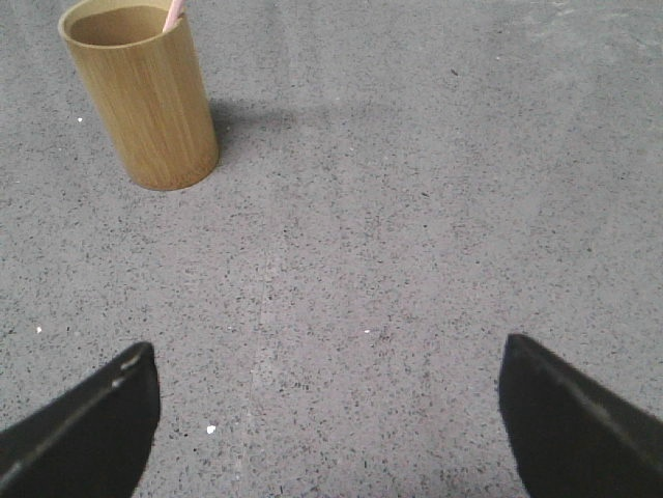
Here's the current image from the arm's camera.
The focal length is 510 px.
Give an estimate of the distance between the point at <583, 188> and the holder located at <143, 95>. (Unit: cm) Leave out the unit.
34.1
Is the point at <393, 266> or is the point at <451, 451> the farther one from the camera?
point at <393, 266>
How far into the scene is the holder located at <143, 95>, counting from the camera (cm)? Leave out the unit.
34.4
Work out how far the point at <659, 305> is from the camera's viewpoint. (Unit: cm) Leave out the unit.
34.3
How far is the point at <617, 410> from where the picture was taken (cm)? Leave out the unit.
8.2
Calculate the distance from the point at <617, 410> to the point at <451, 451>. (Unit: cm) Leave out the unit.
22.7
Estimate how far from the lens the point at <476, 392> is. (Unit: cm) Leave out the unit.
30.9
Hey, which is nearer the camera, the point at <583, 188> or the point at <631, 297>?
point at <631, 297>
